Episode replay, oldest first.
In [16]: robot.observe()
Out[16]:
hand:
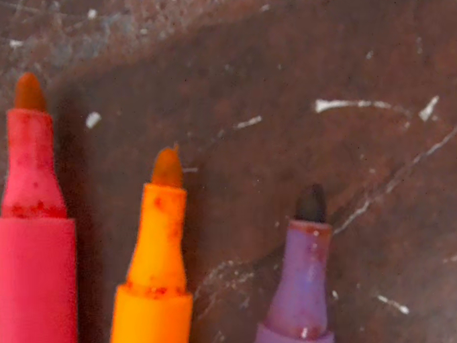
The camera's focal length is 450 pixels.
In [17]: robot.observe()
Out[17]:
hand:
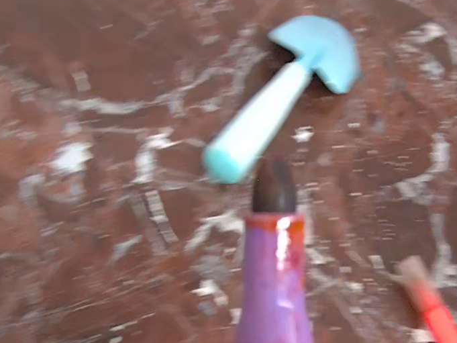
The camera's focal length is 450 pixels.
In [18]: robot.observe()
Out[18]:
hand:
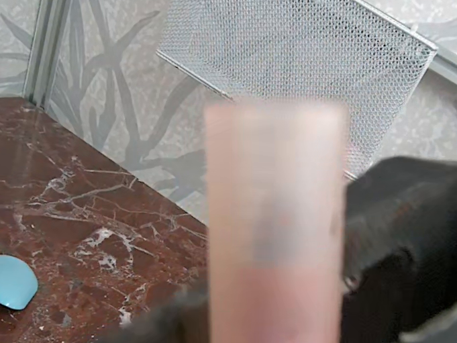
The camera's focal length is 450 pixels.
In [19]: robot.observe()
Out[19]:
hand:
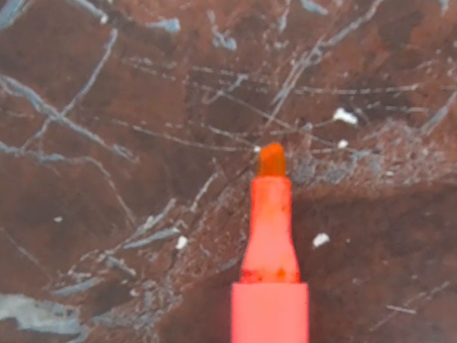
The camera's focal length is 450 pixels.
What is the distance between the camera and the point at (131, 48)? 11.2 centimetres
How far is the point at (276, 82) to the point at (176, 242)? 4.0 centimetres
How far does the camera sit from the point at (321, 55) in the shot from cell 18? 65.2 centimetres
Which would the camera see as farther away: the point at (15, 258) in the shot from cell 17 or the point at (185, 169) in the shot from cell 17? the point at (185, 169) in the shot from cell 17
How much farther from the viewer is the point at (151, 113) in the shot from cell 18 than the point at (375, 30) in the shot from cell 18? 23.2 centimetres
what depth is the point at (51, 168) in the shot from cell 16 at 9.7 centimetres
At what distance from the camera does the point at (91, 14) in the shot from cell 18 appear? 86.7 centimetres
